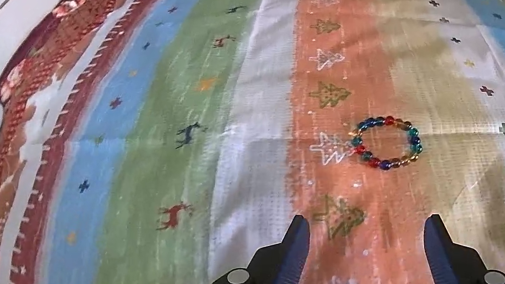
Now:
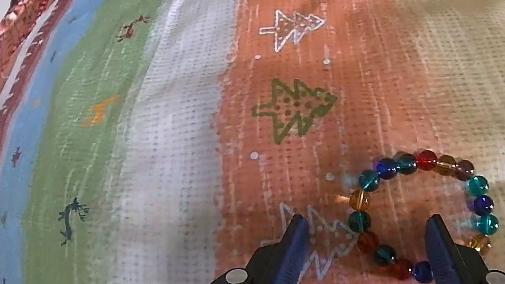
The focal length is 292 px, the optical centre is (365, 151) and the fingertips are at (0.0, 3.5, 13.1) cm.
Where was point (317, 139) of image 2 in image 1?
[340, 108]
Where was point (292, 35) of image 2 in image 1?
[327, 63]
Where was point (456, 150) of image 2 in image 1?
[404, 117]
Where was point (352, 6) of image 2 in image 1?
[359, 51]
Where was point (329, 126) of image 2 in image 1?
[346, 104]
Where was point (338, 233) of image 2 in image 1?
[347, 146]
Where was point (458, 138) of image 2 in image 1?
[407, 113]
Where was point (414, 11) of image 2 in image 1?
[392, 56]
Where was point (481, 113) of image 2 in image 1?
[420, 104]
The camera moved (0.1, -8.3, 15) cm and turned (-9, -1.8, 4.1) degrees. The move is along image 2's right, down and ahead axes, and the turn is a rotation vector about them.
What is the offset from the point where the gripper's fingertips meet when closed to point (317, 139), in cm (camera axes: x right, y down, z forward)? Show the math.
In image 1: (340, 108)
Lens distortion: small
Corrected for the turn = (340, 108) rotated by (9, 1.8, -4.1) degrees = (344, 61)
Disparity in y = 61 - 139 = -78 px
Pixels from centre = 61 - 151 = -90 px
Depth = (focal length * move down - pixels from centre * move ahead) / disparity = (292 * (-8.3) - (-90) * 15) / (-78) = (-2423.6 - (-1350)) / (-78) = -1073.6 / (-78) = 13.8 cm
Right of the camera = (x - centre x) * depth / focal length = (317 - 365) * 13.8 / 292 = -2.3 cm
Down from the camera = (y - centre y) * depth / focal length = (139 - 151) * 13.8 / 292 = -0.6 cm
Offset = (right, down, depth) - fingertips = (-2.3, -0.6, 13.8) - (0.0, 3.5, 13.1) = (-2.3, -4.1, 0.7) cm
Is that point where the fingertips would close? no
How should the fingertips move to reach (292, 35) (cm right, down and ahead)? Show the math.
In image 1: (327, 63)
Lens distortion: too large to triangulate
Depth ≈ 16.7 cm
Right of the camera ≈ -4.6 cm
Down from the camera ≈ -7.2 cm
Offset = (right, down, depth) - fingertips = (-4.6, -7.2, 16.7) - (0.0, 3.5, 13.1) = (-4.6, -10.7, 3.6) cm
Is that point where the fingertips would close? no
